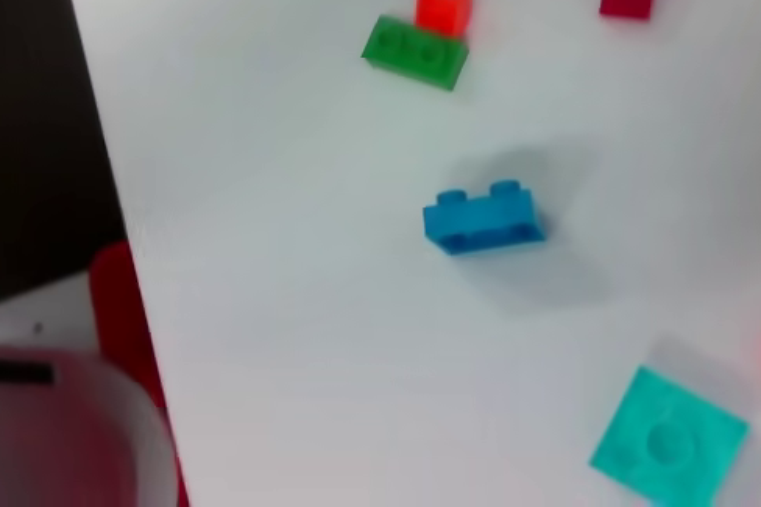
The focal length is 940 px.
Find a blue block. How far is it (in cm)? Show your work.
Pixel: (484, 220)
Opposite edges: (425, 226), (535, 208)
Span in the image = sqrt((535 - 425)^2 + (226 - 208)^2) = 111 px
Physical span: about 3.2 cm
Depth = focal length * physical span / span in the image = 940 * 3.2 / 111 = 27.1 cm
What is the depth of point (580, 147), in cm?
29.8
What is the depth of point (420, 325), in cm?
29.6
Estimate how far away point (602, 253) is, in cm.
28.7
